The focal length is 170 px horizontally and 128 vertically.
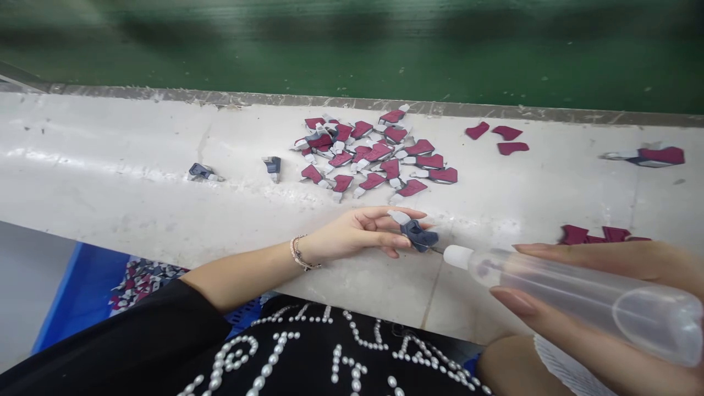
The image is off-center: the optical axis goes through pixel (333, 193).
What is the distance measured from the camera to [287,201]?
28.9 centimetres

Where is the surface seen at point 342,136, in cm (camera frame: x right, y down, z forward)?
(1.4, -11.1, 25.4)

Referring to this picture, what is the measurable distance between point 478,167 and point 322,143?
234 millimetres

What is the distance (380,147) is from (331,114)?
0.434ft

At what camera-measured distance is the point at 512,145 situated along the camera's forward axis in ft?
0.801

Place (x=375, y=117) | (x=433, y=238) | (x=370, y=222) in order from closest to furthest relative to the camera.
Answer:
(x=433, y=238) → (x=370, y=222) → (x=375, y=117)

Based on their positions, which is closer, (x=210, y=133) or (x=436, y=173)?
(x=436, y=173)

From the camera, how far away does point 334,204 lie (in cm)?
27.4

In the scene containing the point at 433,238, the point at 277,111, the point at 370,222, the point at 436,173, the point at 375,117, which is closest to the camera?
the point at 433,238

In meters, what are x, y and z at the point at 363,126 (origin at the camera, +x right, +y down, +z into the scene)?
(0.047, -0.136, 0.265)

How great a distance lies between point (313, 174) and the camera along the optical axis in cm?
27.0

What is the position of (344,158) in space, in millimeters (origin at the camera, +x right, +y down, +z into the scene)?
(18, -72, 265)

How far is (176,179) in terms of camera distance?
32.9cm

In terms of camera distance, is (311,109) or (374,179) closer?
(374,179)

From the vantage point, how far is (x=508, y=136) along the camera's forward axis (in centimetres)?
24.7

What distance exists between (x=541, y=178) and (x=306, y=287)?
1.280 feet

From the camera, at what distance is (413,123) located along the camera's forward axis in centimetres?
27.5

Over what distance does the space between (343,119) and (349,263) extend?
305 millimetres

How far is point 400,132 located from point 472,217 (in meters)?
0.193

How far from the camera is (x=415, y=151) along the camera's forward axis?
0.815ft

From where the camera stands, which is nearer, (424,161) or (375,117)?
(424,161)

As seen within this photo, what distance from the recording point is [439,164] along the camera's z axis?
0.242 meters

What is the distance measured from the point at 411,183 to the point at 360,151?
0.098m
